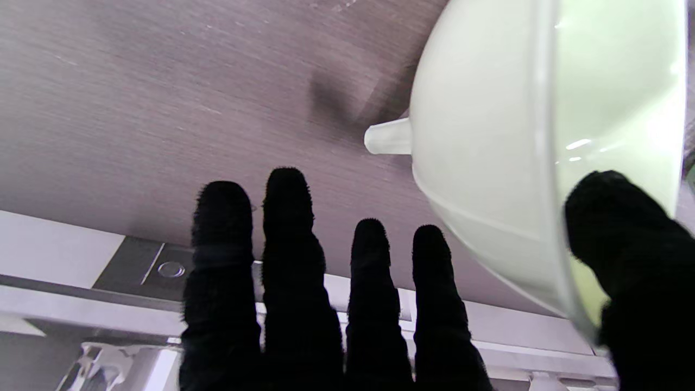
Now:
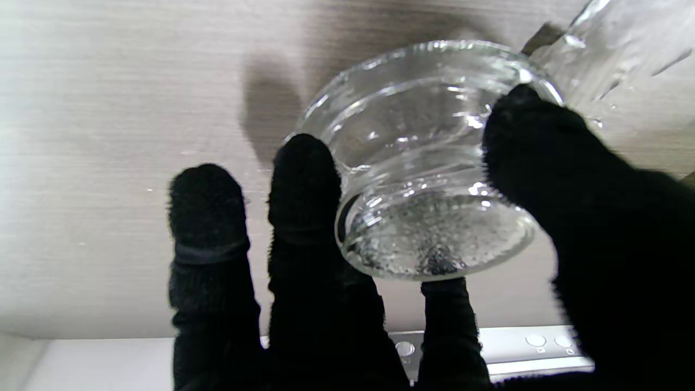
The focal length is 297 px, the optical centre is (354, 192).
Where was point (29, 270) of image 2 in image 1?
out of view
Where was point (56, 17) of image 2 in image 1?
out of view
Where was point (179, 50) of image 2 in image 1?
out of view
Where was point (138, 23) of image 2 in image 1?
out of view
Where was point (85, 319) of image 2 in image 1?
out of view
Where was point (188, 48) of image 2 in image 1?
out of view
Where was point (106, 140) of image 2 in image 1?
out of view
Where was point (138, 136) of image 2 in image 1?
out of view
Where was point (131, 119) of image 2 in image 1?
out of view
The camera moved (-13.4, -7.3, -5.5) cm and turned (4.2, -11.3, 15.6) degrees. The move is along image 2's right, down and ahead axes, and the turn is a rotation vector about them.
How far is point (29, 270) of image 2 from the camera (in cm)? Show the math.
Match in image 1: out of view, so can't triangulate
Depth by eye ~ 20.8 cm
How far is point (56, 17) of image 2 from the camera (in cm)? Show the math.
Match in image 1: out of view, so can't triangulate
Depth by eye ~ 7.7 cm
